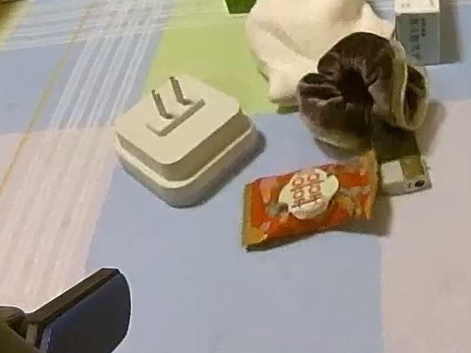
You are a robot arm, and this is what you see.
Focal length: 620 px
After mirroring the image left-to-right, is the white cloth at pixel column 312, row 10 on the left or right side?
(A) right
(B) left
(B)
Numbering the items starting from the image's right edge, which gets number 1, the white plug adapter or the red snack packet at pixel column 312, row 200?
(A) the white plug adapter
(B) the red snack packet
(B)
Trimming one side off the image so that the red snack packet at pixel column 312, row 200 stays in, which side goes, the left or right?
(A) right
(B) left
(B)
Plotting raw top-origin pixel (x, y) centers on a standard y-up chart, which point sits nearer the chart's bottom, the red snack packet at pixel column 312, row 200 or the white plug adapter?
(A) the red snack packet
(B) the white plug adapter
(B)
After the wrist spins the camera 360 degrees about its viewing axis, where does the dark scrunchie appear, left or right?
(A) left
(B) right
(B)
Swinging the camera right or left: which one points it more at the white cloth at pixel column 312, row 10?
(A) right
(B) left
(A)
